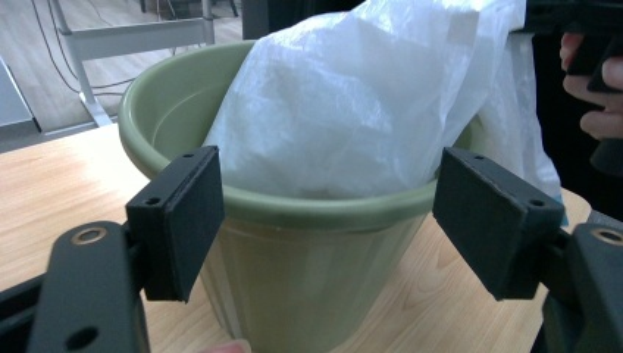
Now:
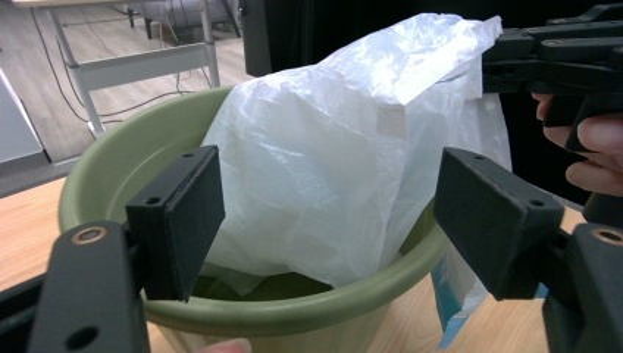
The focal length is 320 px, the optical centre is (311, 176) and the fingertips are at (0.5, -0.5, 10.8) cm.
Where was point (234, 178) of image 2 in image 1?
[277, 110]
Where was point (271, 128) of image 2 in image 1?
[328, 54]
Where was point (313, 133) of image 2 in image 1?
[373, 54]
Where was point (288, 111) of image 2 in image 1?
[349, 35]
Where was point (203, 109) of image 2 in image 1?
[228, 60]
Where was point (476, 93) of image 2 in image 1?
[519, 23]
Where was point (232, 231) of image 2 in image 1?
[276, 158]
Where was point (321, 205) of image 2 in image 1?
[373, 123]
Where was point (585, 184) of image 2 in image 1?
[597, 130]
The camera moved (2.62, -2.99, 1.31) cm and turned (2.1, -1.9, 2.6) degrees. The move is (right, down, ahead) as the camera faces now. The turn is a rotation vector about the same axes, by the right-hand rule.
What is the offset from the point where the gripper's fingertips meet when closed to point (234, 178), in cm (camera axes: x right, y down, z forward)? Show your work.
In image 1: (277, 110)
Lens distortion: small
Corrected for the turn = (277, 110) rotated by (-2.1, 1.9, -2.6) degrees = (285, 124)
Shift in y = 124 - 178 = -54 px
Pixels from centre = 124 - 176 = -52 px
Depth = (focal length × move down - pixels from centre × move ahead) / shift = (320 × (-2.99) - (-52) × 1.31) / (-54) = (-956.8 - (-68.12)) / (-54) = -888.68 / (-54) = 16.5 cm
Right of the camera = (x - centre x) × depth / focal length = (234 - 311) × 16.5 / 320 = -4.0 cm
Down from the camera = (y - centre y) × depth / focal length = (178 - 176) × 16.5 / 320 = 0.1 cm
Offset = (right, down, depth) - fingertips = (-4.0, 0.1, 16.5) - (0.5, -0.5, 10.8) = (-4.5, 0.6, 5.7) cm
Between the fingers? no
